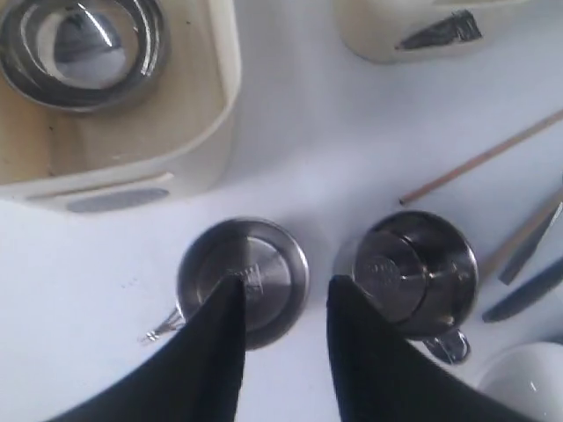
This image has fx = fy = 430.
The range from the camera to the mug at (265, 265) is 35 cm.
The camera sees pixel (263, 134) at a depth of 38 cm.
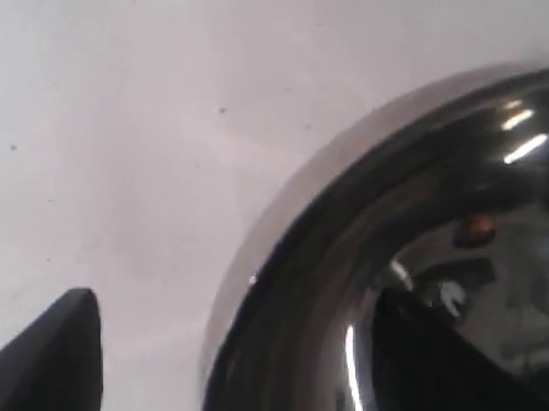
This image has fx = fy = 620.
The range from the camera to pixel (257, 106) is 14 cm.
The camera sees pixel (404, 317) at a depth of 10 cm.
